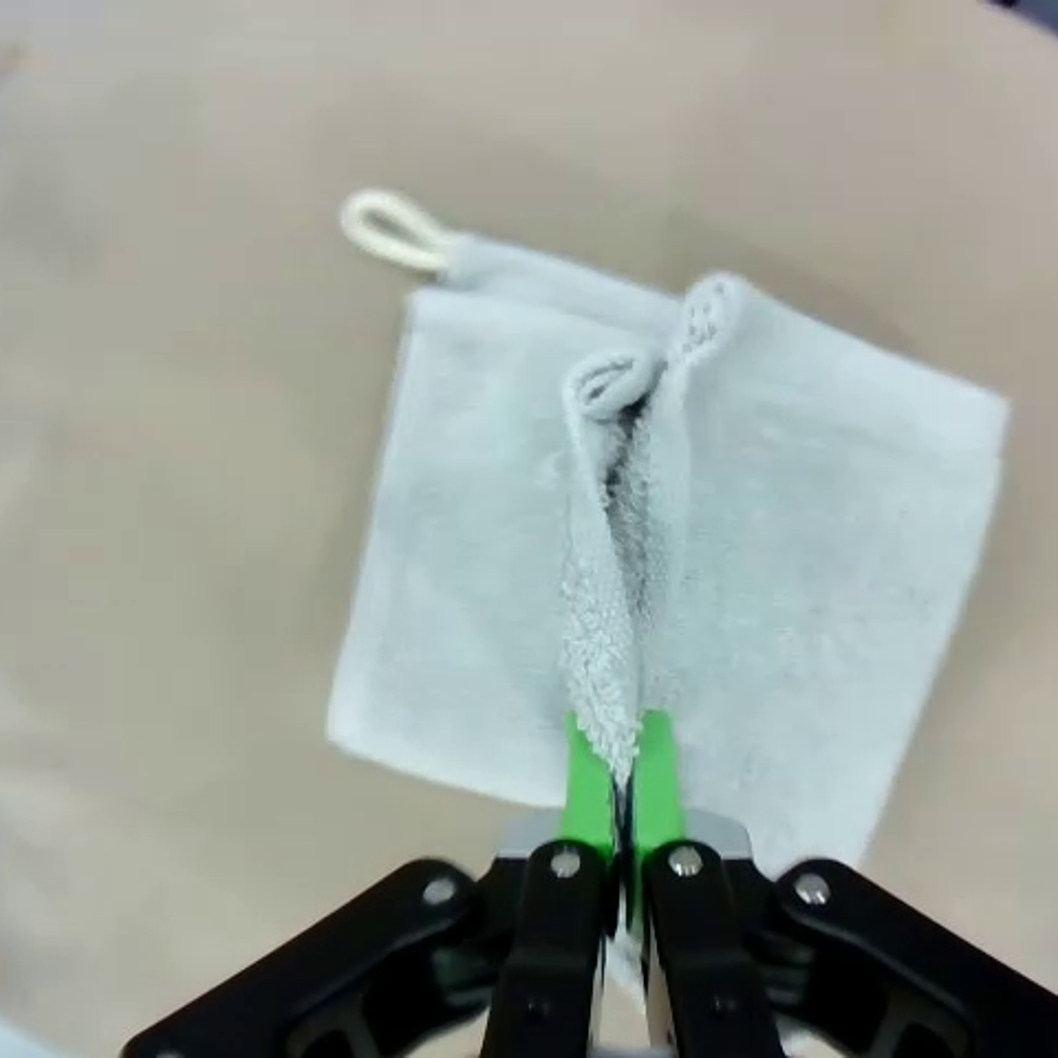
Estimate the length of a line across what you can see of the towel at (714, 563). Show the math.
Physical span ≈ 19.4 cm
Edges: (380, 472), (952, 628)
Span in pixels = √((952 - 380)² + (628 - 472)²) = 593 px
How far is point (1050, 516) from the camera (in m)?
0.26
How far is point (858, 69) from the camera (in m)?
0.23
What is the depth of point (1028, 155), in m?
0.23
